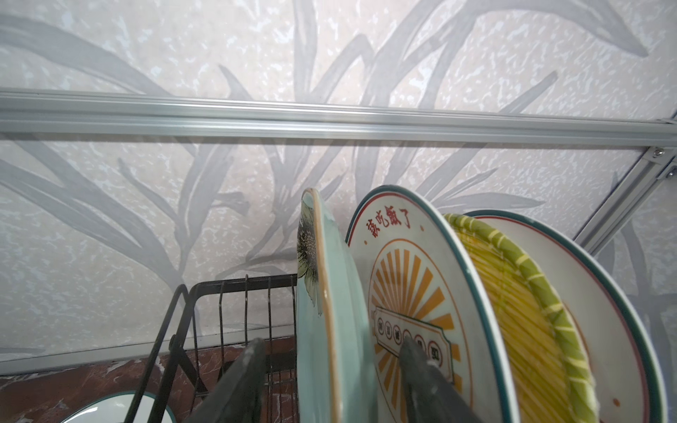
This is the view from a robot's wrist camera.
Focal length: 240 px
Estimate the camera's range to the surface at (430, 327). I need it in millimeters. 143 mm
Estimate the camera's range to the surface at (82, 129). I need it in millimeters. 226 mm
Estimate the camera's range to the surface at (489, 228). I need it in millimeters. 152 mm
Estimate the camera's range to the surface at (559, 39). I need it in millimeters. 299 mm
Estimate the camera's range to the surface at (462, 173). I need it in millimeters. 387 mm
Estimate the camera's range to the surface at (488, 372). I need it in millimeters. 84 mm
